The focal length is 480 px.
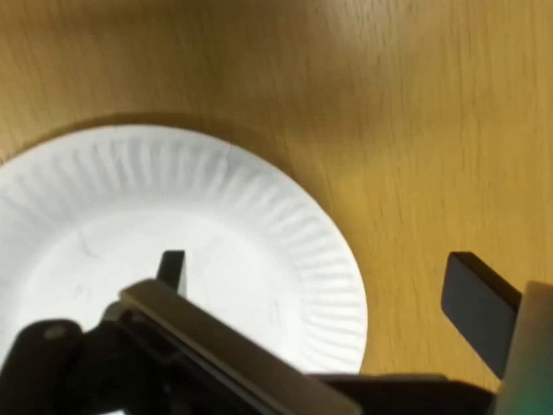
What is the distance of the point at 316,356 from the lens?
274mm

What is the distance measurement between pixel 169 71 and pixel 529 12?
17.0 cm

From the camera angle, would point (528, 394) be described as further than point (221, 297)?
No

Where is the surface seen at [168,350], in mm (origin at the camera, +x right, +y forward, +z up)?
(-22, 96, -29)

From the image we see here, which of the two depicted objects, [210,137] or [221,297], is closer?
[210,137]

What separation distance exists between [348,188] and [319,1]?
9.1cm

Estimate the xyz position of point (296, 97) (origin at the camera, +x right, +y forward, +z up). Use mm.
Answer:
(9, 230, 52)

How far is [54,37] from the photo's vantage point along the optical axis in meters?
0.199

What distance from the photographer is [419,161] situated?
0.254m

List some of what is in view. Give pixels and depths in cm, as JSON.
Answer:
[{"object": "table", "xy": [427, 105], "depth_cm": 24.5}, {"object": "white plate", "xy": [131, 240], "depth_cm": 23.6}]

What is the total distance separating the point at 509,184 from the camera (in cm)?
26.8

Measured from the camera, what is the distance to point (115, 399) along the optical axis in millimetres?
110

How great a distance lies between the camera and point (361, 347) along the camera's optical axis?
270 mm

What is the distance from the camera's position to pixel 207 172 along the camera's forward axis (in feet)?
0.760

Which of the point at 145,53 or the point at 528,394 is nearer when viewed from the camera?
the point at 528,394

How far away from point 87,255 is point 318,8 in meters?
0.161

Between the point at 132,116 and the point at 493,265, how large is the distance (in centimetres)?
21.0

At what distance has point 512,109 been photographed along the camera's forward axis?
253 mm
